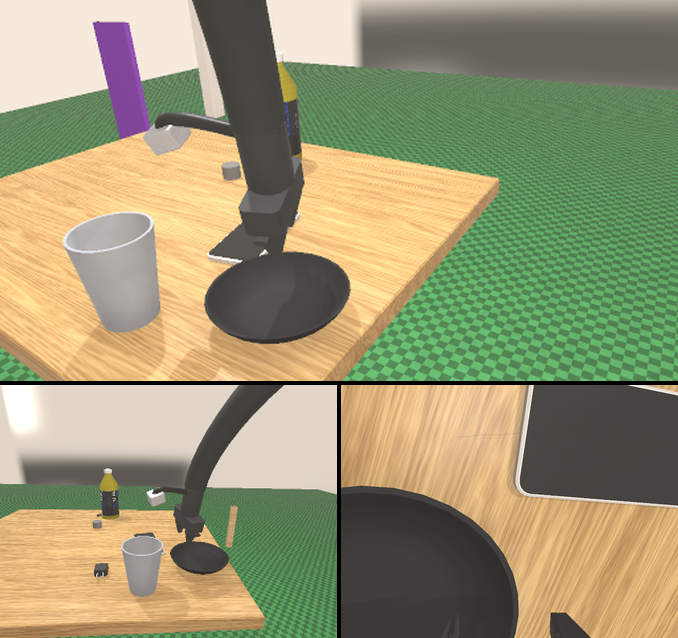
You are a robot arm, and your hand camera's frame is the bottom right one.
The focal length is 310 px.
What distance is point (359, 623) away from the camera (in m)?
0.178

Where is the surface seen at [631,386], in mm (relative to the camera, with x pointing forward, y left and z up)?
(172, -68, 69)

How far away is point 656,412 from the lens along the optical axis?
0.593 feet

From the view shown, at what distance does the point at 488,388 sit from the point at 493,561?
9.1cm

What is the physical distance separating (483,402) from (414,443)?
0.140ft

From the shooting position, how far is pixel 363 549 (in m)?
0.166

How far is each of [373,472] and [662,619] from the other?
0.237m

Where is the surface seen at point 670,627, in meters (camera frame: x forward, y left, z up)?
(0.252, -0.132, -0.094)

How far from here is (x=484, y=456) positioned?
171 millimetres

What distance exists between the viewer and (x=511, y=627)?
0.174 metres

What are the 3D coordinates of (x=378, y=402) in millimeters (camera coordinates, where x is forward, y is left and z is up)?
(150, 64, 53)

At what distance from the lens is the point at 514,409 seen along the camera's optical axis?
16.8 cm

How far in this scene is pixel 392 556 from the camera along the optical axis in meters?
0.171

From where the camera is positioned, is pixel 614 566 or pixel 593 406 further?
pixel 614 566

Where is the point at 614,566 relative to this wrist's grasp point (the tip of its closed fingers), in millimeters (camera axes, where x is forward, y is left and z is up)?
(75, -76, 13)

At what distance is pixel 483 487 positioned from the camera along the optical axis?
17.6 centimetres

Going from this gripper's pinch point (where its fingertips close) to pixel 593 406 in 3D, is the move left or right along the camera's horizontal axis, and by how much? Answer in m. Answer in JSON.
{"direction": "right", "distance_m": 0.048}

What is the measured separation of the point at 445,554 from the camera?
176 mm

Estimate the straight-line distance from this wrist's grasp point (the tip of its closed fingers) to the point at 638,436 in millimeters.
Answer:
130

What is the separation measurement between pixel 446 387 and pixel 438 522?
68 mm

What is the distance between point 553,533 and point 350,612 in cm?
12.8

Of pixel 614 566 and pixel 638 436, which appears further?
pixel 614 566

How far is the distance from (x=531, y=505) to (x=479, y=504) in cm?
3.2
